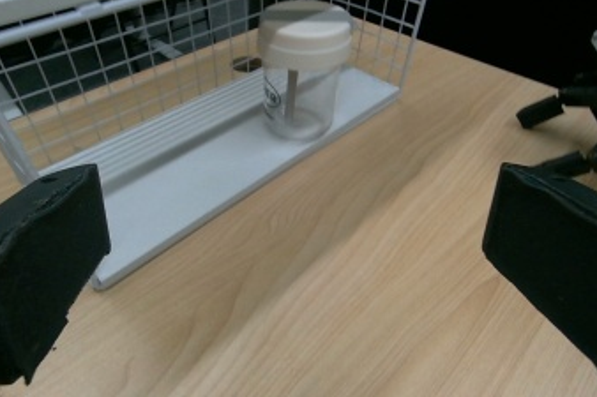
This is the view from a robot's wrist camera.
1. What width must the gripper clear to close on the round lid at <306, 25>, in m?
0.076 metres
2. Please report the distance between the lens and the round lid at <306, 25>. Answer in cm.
31.1 centimetres
